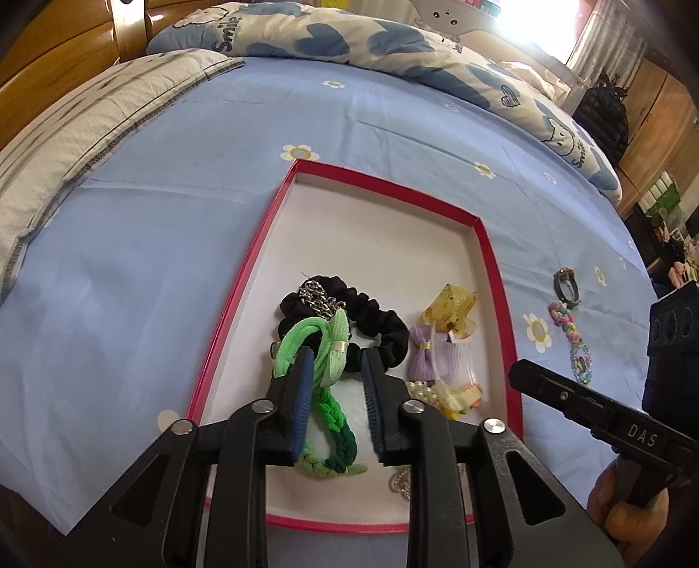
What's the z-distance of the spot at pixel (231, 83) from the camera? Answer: 38.8 cm
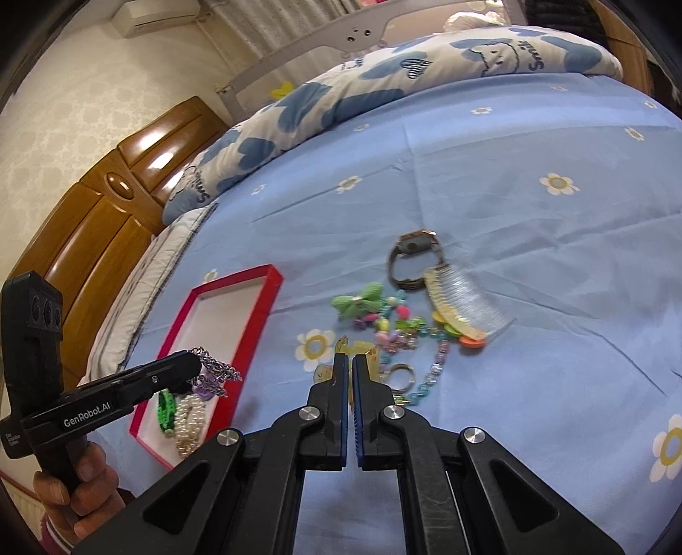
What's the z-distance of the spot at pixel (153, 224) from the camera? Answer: 92.6 cm
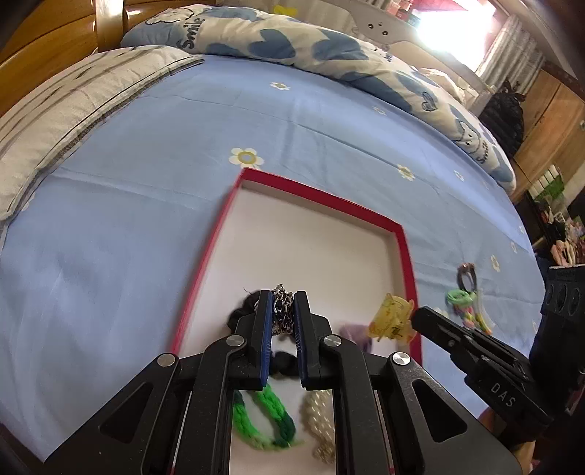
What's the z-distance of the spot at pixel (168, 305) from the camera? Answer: 15.9 cm
